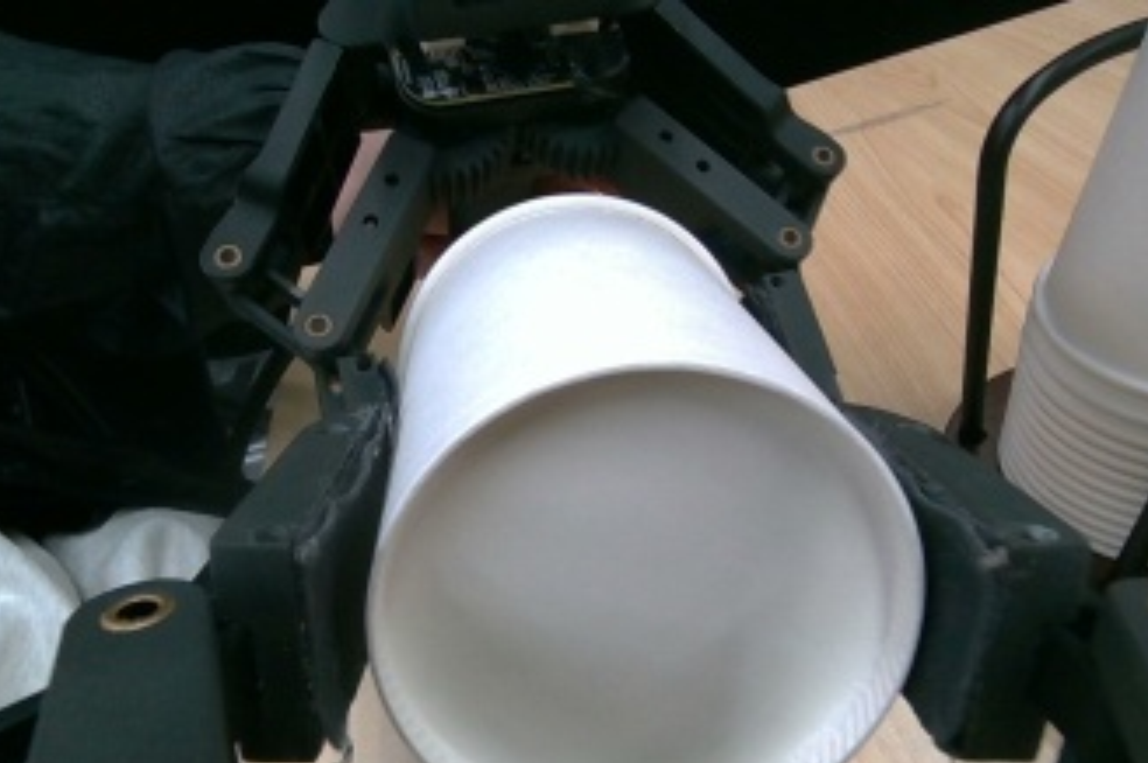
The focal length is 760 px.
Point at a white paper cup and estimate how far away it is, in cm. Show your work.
Pixel: (645, 586)
Edges: (390, 491), (917, 561)
Apparent size = √((917 − 390)² + (561 − 491)²) = 532 px
Real size ≈ 4.9 cm
Depth = focal length × real size ÷ apparent size = 760 × 4.9 ÷ 532 = 7.0 cm
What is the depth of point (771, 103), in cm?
16.0
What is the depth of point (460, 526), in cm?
7.0
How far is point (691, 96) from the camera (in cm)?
16.6
